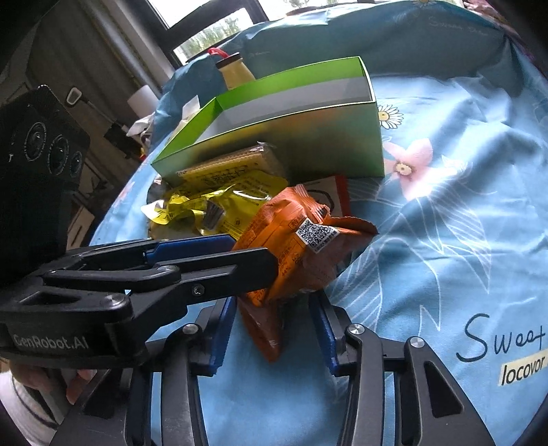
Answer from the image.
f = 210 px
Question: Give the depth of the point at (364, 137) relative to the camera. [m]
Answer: approx. 0.137 metres

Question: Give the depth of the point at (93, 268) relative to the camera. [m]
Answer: approx. 0.090 metres

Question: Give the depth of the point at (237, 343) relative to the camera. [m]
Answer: approx. 0.130 metres

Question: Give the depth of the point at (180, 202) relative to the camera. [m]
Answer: approx. 0.186 metres

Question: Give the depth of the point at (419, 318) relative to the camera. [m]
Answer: approx. 0.092 metres

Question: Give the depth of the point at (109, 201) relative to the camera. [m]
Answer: approx. 1.825 metres

